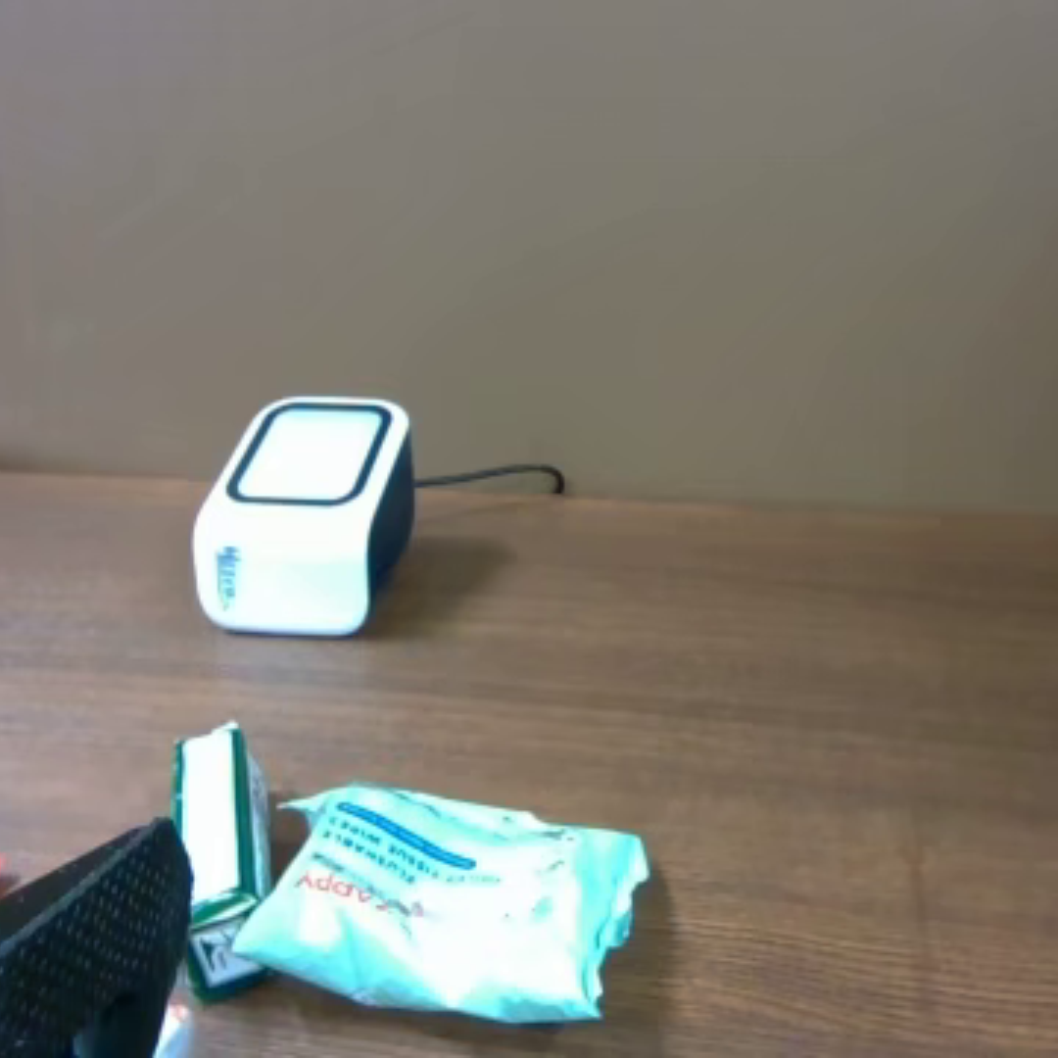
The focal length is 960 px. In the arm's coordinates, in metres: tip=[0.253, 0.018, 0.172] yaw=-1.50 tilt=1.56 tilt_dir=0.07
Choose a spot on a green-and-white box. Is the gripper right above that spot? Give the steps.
Green-and-white box: at (218, 774)
Going straight down, the gripper lands: below the image
Error right in the image ≈ -0.151 m
Error up in the image ≈ 0.191 m
Image right, in the arm's axes = (cos(yaw), sin(yaw)) = (cos(-1.50), sin(-1.50)) = (0.071, -0.997)
Image up, in the arm's axes = (-sin(yaw), cos(yaw)) = (0.997, 0.071)
Move = error right * image right + error up * image up = -0.151 * (0.071, -0.997) + 0.191 * (0.997, 0.071) = (0.180, 0.164) m
Goal = tip + move = (0.253, 0.018) + (0.180, 0.164) = (0.433, 0.182) m
Distance to move = sqrt(0.180^2 + 0.164^2) = 0.244 m
Lined up (within 0.02 m)? 0.244 >= 0.02, so no
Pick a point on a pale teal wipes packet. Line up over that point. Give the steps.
Pale teal wipes packet: at (445, 906)
Going straight down, the gripper lands: below the image
Error right in the image ≈ -0.061 m
Error up in the image ≈ 0.139 m
Image right, in the arm's axes = (cos(yaw), sin(yaw)) = (cos(-1.50), sin(-1.50)) = (0.071, -0.997)
Image up, in the arm's axes = (-sin(yaw), cos(yaw)) = (0.997, 0.071)
Move = error right * image right + error up * image up = -0.061 * (0.071, -0.997) + 0.139 * (0.997, 0.071) = (0.134, 0.071) m
Goal = tip + move = (0.253, 0.018) + (0.134, 0.071) = (0.387, 0.089) m
Distance to move = sqrt(0.134^2 + 0.071^2) = 0.152 m
Lined up before the move (within 0.02 m)? 0.152 >= 0.02, so no
